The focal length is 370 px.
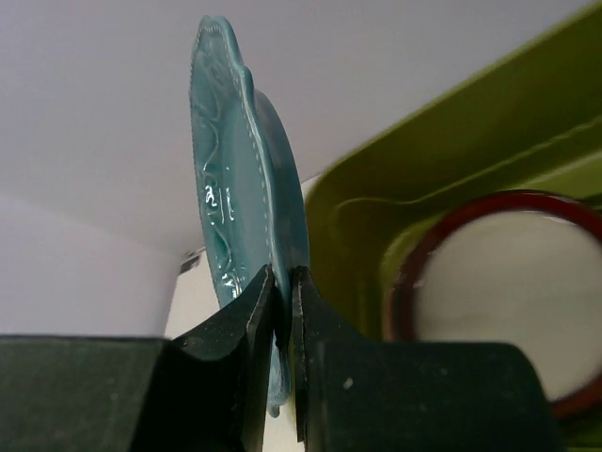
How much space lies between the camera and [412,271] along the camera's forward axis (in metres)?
0.393

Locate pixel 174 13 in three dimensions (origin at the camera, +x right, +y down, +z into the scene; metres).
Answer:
(-0.160, -0.275, 0.461)

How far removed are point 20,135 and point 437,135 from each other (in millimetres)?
734

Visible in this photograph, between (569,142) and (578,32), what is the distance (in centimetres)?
11.4

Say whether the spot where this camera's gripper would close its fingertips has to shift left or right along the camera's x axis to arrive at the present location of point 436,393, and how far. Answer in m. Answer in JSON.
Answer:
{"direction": "right", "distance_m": 0.018}

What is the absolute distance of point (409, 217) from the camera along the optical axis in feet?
1.496

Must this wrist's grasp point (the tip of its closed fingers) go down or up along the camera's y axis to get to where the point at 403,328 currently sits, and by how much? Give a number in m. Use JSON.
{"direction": "down", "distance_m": 0.081}

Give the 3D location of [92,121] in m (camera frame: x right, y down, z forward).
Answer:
(-0.364, -0.193, 0.636)

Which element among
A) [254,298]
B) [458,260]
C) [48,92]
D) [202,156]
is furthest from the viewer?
[48,92]

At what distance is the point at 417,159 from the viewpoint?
376 millimetres

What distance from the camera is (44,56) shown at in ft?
1.725

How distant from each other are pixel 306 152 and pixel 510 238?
418 mm

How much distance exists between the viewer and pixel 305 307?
9.9 centimetres

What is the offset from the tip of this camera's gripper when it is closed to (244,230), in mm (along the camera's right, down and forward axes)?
(-28, -17, 73)

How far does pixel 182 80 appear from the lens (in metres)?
0.552

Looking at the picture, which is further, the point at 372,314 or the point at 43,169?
the point at 43,169

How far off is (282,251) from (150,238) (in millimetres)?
958

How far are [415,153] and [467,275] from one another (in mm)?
128

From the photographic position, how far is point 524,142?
1.132ft

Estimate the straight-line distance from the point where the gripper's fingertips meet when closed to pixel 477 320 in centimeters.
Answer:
23.7

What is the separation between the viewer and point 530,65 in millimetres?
281

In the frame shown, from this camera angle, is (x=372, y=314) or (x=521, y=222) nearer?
(x=521, y=222)

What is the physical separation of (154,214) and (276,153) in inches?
32.45

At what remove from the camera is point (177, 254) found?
1078mm

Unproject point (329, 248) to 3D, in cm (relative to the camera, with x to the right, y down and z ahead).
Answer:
(3.2, 1.9, 42.1)

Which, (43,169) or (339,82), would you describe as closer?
(339,82)

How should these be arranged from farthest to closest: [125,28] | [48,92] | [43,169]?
[43,169] → [48,92] → [125,28]
